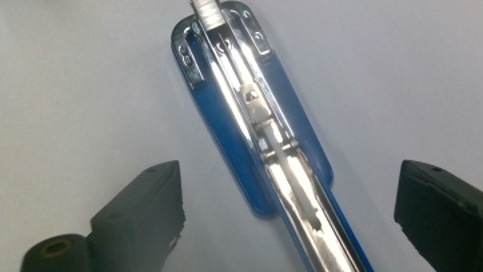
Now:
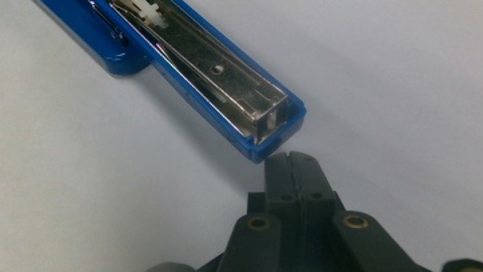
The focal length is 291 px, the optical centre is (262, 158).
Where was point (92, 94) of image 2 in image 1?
[231, 230]
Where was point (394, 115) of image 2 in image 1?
out of view
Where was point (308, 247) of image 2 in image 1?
out of view
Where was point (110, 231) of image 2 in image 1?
out of view
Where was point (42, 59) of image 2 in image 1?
[195, 178]
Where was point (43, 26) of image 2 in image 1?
[200, 141]
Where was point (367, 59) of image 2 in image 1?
out of view
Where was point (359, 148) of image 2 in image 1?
out of view
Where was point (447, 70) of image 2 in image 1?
out of view
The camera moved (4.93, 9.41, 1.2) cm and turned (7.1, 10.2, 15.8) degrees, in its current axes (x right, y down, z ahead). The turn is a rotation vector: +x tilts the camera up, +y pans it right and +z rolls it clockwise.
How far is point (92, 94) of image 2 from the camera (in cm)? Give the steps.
Same point in image 1: (231, 230)
Lens distortion: small
Without the rotation = (231, 230) rotated by (-7.1, -10.2, -15.8) degrees = (203, 286)
Parallax in y = 286 - 94 = 192 px
Pixels from centre = 286 - 158 = 128 px
Depth = (focal length · move down - pixels from centre · move ahead) / parallax = (291 · 9.41 - 128 · 1.2) / 192 = (2738.31 - 153.6) / 192 = 2584.71 / 192 = 13.5 cm
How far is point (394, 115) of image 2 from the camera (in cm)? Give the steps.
Same point in image 1: out of view, so can't triangulate
Estimated depth ≈ 13.4 cm
